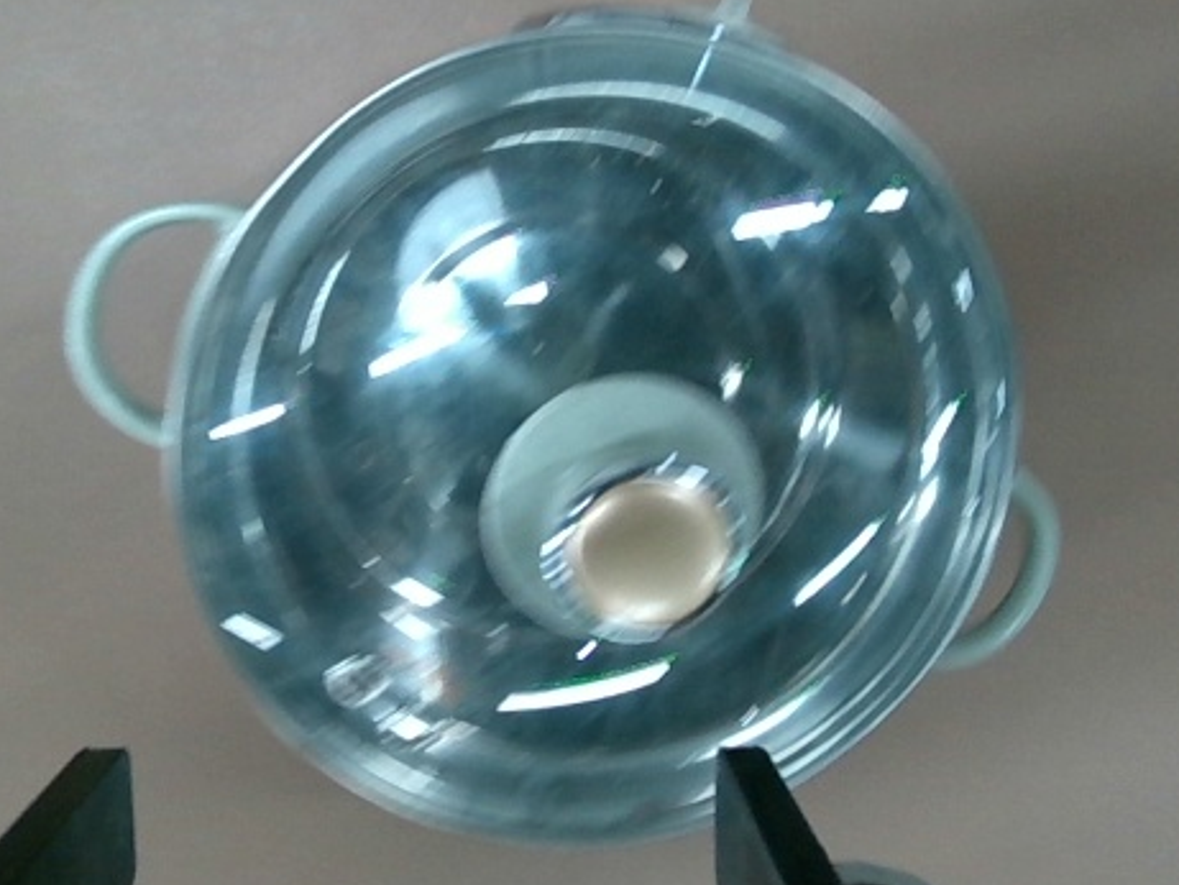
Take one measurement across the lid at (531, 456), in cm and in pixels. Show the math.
Real size: about 24.4 cm
Endpoints: (203, 599), (985, 261)
Apparent size = sqrt((985 - 203)^2 + (599 - 261)^2) = 852 px
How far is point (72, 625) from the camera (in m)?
0.423
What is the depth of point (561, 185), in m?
0.326
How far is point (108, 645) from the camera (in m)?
0.426
